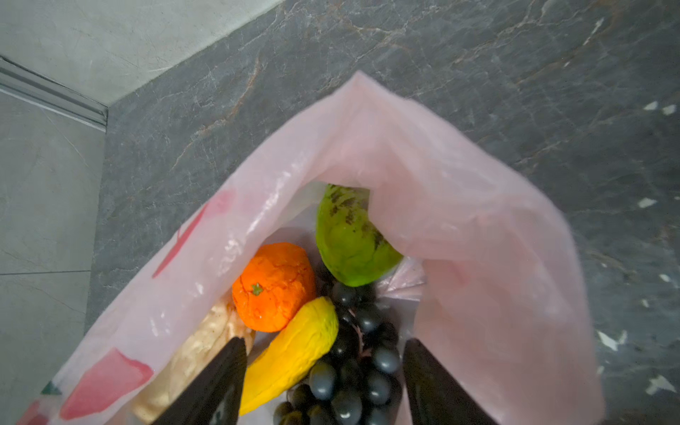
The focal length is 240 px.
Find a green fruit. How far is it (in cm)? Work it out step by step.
Pixel: (350, 239)
Endpoints: (325, 188), (374, 281)
Size in pixels = sqrt((374 - 325)**2 + (281 - 188)**2) = 105 px
Real size ~ 6.2 cm
Depth = focal length * real size / size in pixels = 240 * 6.2 / 105 = 14.2 cm
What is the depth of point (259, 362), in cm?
18.7
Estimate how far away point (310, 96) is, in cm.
24.4
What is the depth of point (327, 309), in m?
0.149
